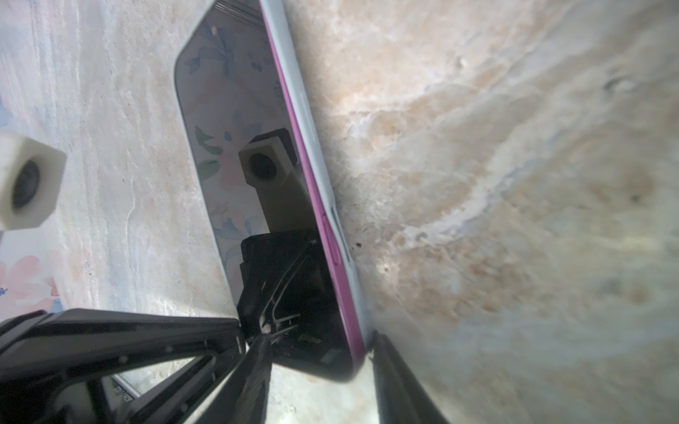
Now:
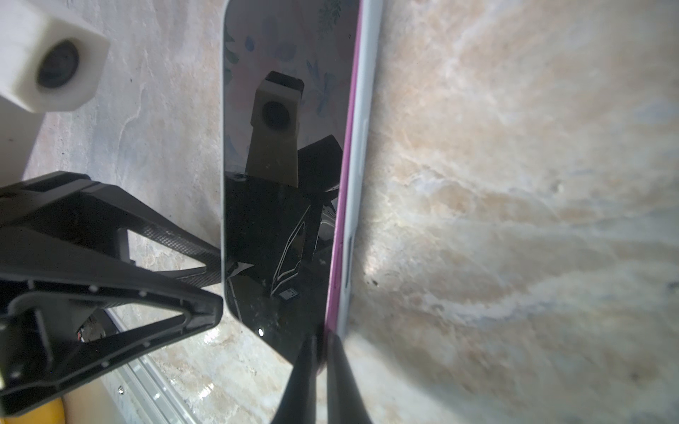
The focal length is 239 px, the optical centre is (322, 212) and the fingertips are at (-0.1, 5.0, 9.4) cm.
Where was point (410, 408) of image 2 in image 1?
[448, 365]
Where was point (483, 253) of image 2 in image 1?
[433, 159]
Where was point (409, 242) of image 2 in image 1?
[369, 188]
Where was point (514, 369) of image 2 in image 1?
[520, 260]
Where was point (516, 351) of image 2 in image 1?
[512, 239]
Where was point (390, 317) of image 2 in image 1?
[386, 272]
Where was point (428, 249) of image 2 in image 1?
[387, 184]
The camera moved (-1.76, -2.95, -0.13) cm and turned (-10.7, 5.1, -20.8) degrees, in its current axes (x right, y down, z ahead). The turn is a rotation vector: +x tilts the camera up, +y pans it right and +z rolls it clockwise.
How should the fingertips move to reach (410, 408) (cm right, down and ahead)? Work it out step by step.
Match in image 1: (448, 365)
Lens distortion: small
With the camera's turn undone = (448, 365) rotated by (10.7, -5.1, 20.8) degrees = (365, 331)
Disparity in y = 331 - 408 = -77 px
Pixels from centre = 331 - 212 = 119 px
Depth = (focal length * move down - pixels from centre * move ahead) / disparity = (239 * (-2.95) - 119 * (-0.13)) / (-77) = (-705.05 - (-15.47)) / (-77) = -689.58 / (-77) = 9.0 cm
Right of the camera ~ 3.4 cm
Down from the camera ~ 6.9 cm
From the fingertips = (right, down, depth) - fingertips = (3.4, 6.9, 9.0) - (-0.1, 5.0, 9.4) = (3.5, 1.9, -0.4) cm
Is that point where the fingertips would close? maybe
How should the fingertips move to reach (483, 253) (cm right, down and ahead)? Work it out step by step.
Match in image 1: (433, 159)
Lens distortion: small
With the camera's turn undone = (433, 159) rotated by (10.7, -5.1, 20.8) degrees = (432, 154)
Disparity in y = 154 - 253 = -99 px
Pixels from centre = 154 - 212 = -58 px
Depth = (focal length * move down - pixels from centre * move ahead) / disparity = (239 * (-2.95) - (-58) * (-0.13)) / (-99) = (-705.05 - 7.54) / (-99) = -712.59 / (-99) = 7.2 cm
Right of the camera = (x - centre x) * depth / focal length = (483 - 322) * 7.2 / 239 = 4.9 cm
Down from the camera = (y - centre y) * depth / focal length = (253 - 212) * 7.2 / 239 = 1.2 cm
From the fingertips = (right, down, depth) - fingertips = (4.9, 1.2, 7.2) - (-0.1, 5.0, 9.4) = (5.0, -3.8, -2.2) cm
Is that point where the fingertips would close? no
